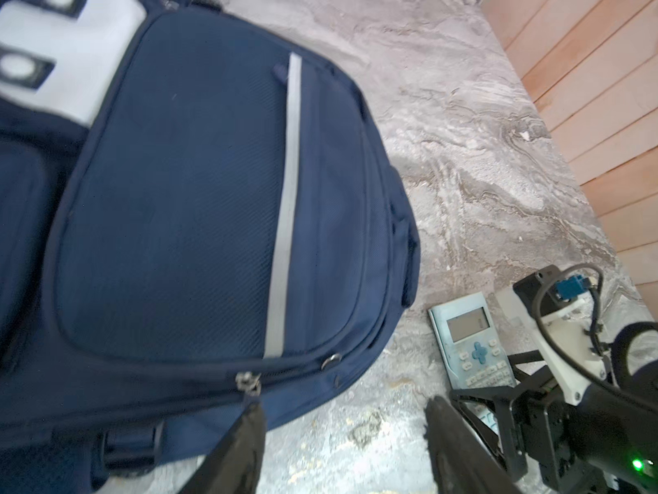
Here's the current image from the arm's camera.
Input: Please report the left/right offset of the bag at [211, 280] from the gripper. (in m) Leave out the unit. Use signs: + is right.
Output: -0.070
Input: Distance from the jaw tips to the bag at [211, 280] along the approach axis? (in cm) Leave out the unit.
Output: 6.6
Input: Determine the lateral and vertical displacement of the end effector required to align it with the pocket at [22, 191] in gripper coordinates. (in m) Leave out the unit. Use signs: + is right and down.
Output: [-0.155, -0.053]
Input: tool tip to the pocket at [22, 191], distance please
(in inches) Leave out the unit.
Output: 7.1
